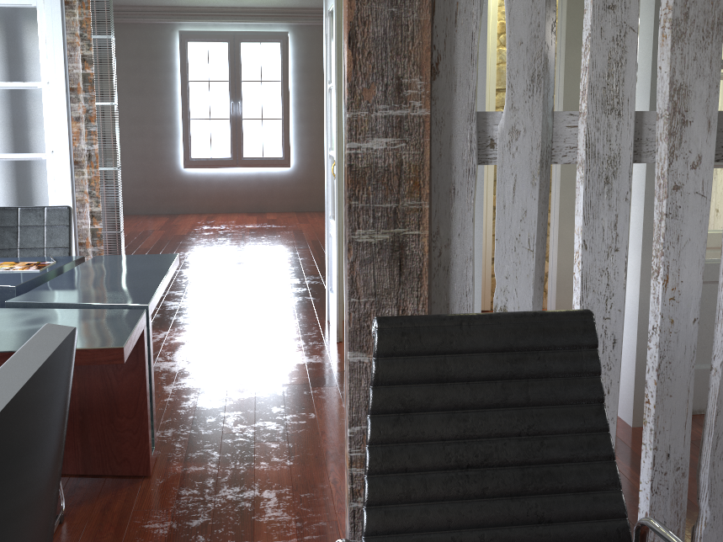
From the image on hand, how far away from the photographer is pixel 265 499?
2.78 metres

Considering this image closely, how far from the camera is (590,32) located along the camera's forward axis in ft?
5.33

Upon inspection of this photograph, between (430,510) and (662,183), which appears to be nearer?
(430,510)

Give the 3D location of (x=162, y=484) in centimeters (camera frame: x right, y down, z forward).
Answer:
(-76, 82, 289)

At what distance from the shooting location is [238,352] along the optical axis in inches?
177

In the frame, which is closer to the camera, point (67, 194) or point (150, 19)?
point (67, 194)

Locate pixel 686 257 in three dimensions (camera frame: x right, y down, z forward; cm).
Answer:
(76, -3, 176)

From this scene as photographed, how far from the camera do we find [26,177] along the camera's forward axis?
4866 mm

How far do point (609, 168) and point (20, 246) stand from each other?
3.37 meters

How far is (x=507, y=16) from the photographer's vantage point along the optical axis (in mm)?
1594

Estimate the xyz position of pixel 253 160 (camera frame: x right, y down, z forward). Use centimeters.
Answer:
(-161, -165, 1100)

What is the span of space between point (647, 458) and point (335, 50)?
10.3 feet

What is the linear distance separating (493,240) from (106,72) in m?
2.84

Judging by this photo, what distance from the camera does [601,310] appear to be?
1.76m

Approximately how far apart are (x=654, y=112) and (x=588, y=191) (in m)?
0.24

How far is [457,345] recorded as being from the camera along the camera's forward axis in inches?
53.6

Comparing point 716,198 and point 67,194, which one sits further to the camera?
point 716,198

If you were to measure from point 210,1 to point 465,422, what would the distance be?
9.74 m

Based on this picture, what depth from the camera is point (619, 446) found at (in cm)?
324

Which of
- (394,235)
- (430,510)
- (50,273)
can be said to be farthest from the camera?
(50,273)

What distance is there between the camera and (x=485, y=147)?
1.66 m

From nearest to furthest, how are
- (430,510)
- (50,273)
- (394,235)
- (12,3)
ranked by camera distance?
(430,510) < (394,235) < (50,273) < (12,3)

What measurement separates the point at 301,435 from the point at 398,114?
6.87ft
